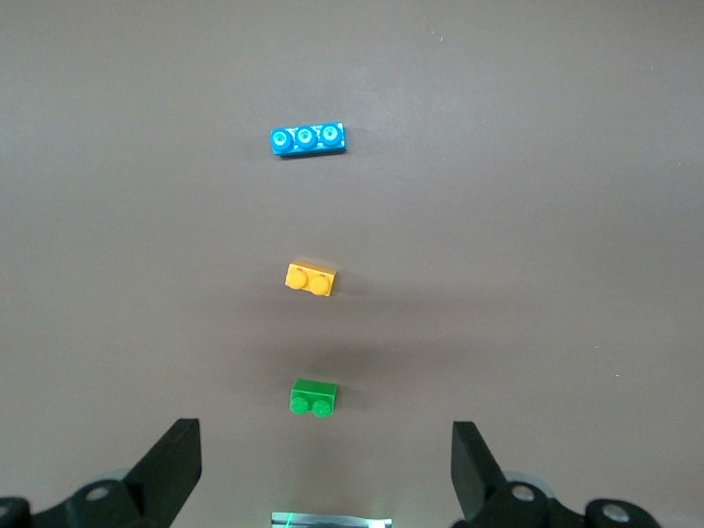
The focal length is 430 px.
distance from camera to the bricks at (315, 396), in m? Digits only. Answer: 0.605
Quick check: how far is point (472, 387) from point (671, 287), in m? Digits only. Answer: 0.313
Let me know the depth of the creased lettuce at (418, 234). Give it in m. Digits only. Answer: Creased lettuce not visible
